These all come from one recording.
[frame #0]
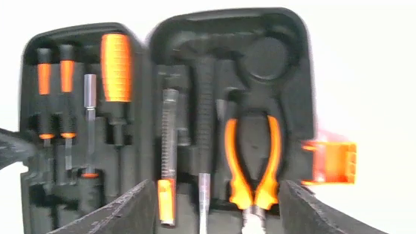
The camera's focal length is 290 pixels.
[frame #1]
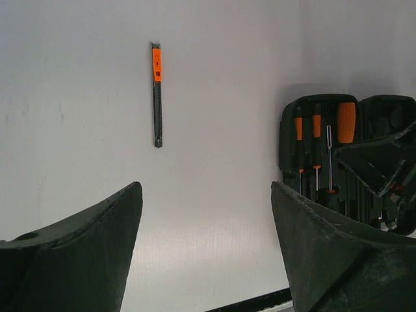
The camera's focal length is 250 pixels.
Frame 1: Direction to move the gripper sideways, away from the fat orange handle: left.
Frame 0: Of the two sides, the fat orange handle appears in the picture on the left.
